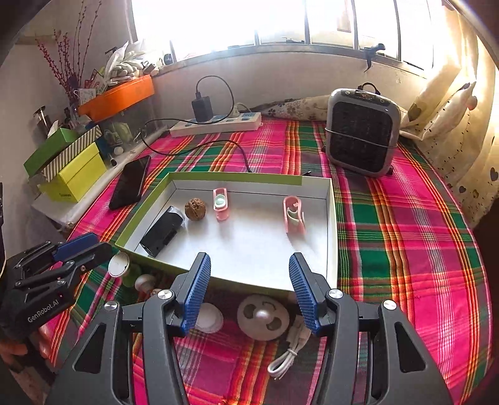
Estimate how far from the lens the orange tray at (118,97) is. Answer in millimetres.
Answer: The orange tray at (118,97) sits about 375 millimetres away.
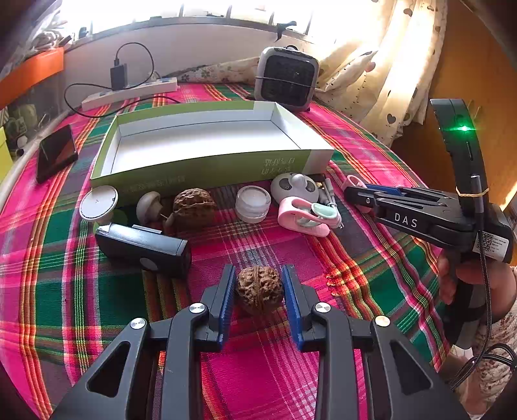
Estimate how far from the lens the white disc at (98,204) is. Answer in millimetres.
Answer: The white disc at (98,204) sits about 106 millimetres away.
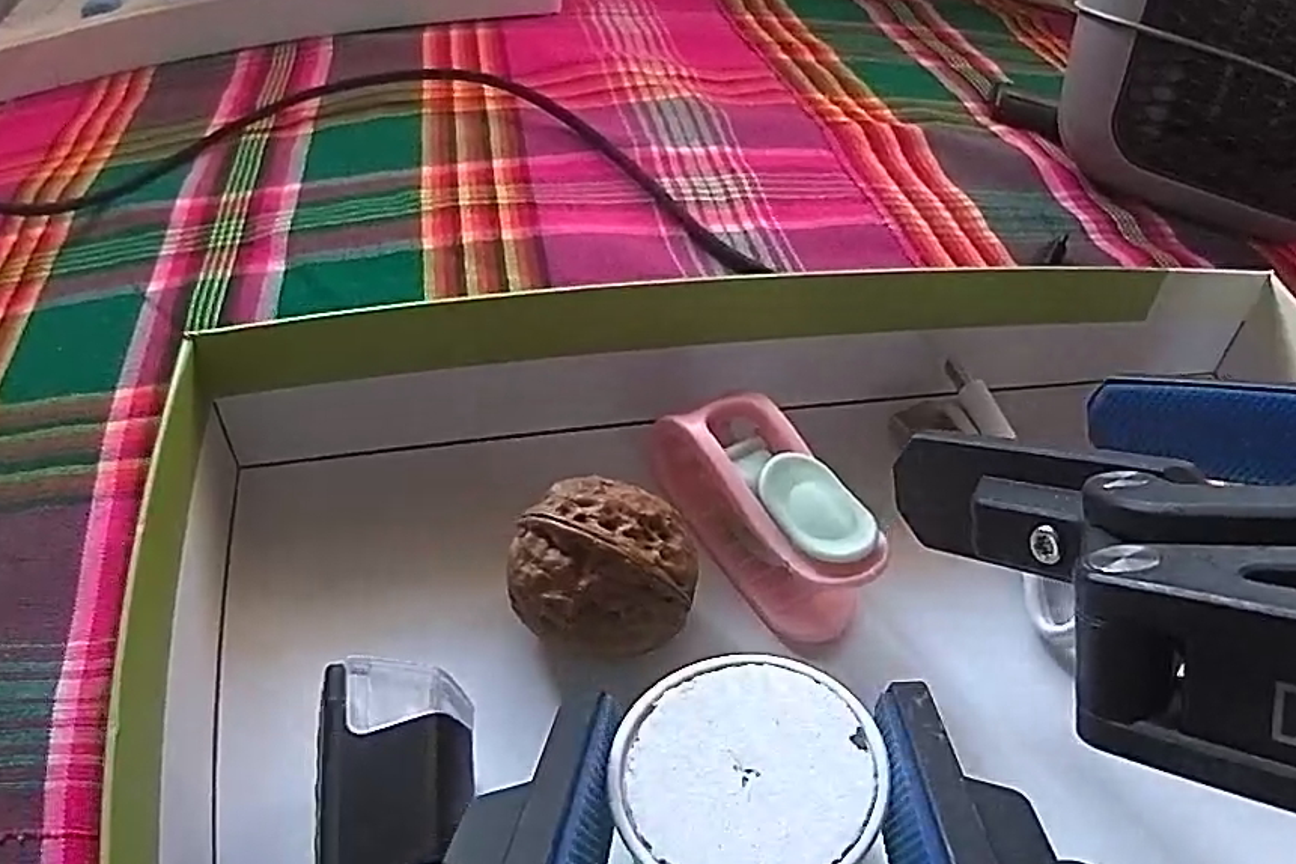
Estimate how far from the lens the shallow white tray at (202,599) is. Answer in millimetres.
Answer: The shallow white tray at (202,599) sits about 134 millimetres away.
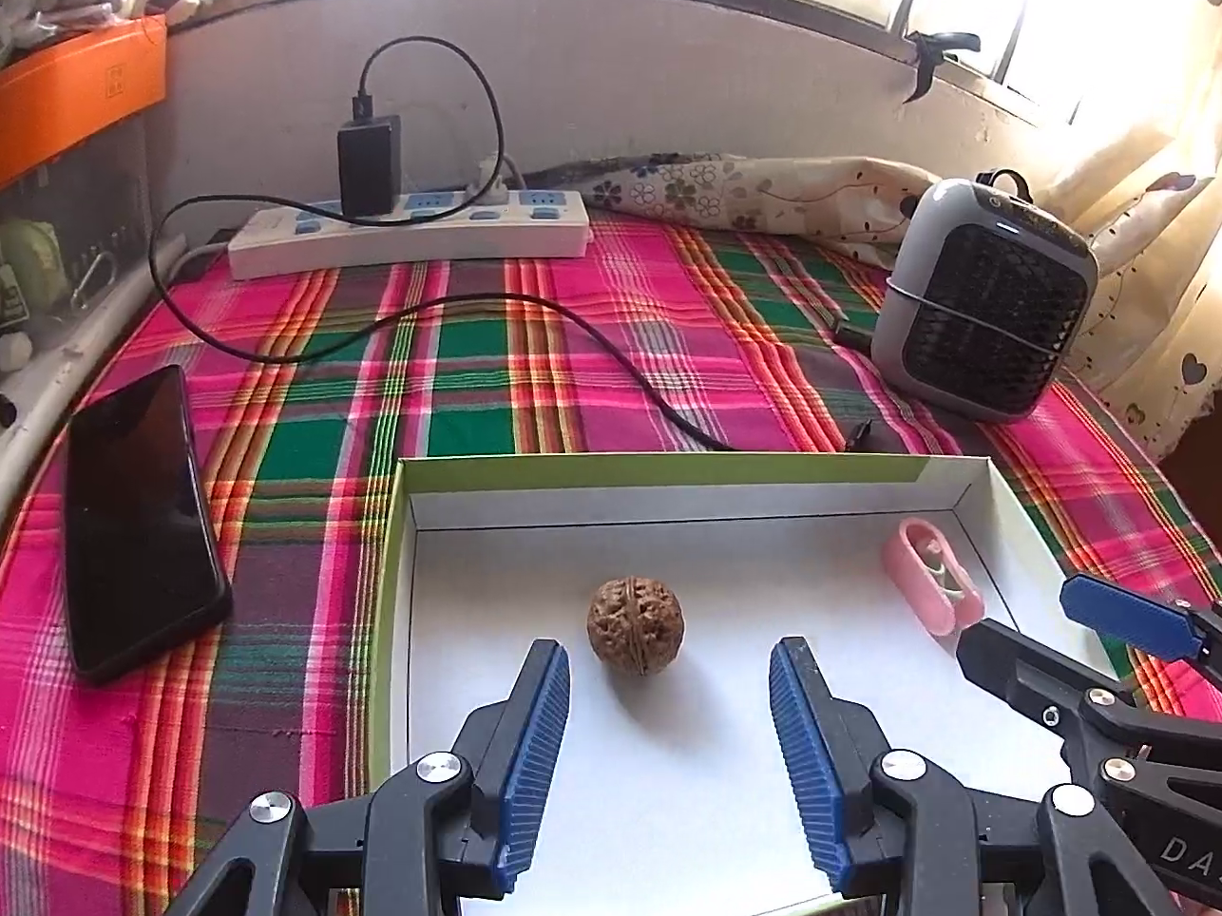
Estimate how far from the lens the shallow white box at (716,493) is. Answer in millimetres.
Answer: The shallow white box at (716,493) sits about 213 millimetres away.
